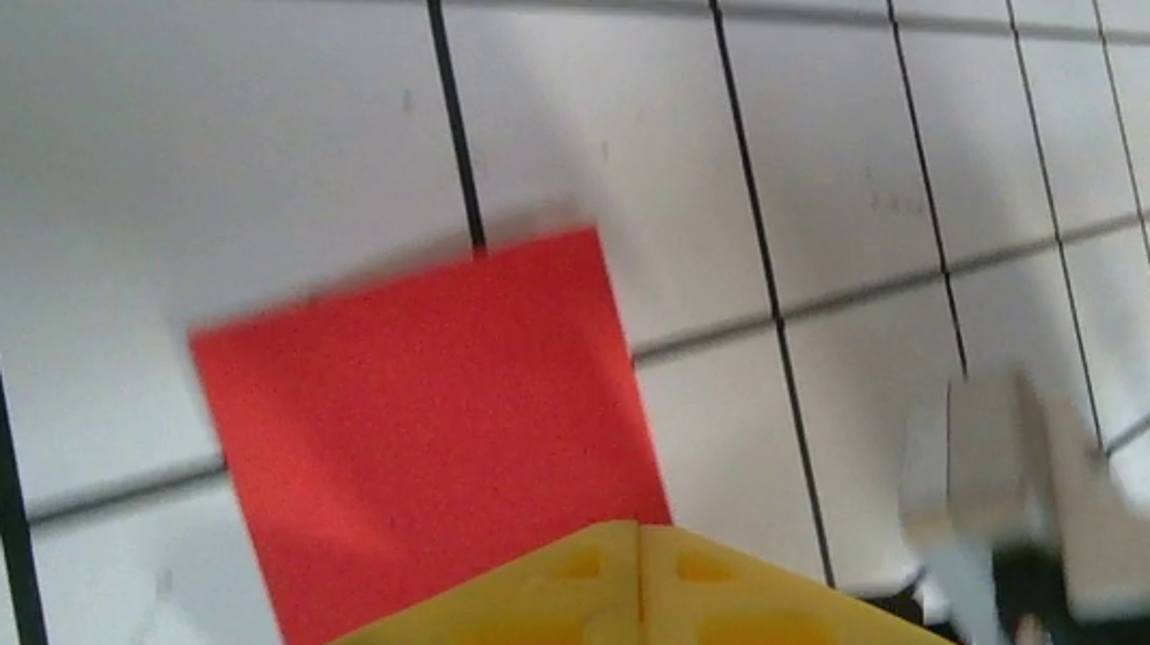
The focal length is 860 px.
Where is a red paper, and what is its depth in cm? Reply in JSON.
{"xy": [428, 426], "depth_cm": 19.3}
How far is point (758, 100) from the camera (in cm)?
27.8
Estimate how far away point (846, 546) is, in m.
0.273
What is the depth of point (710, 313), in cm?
25.2
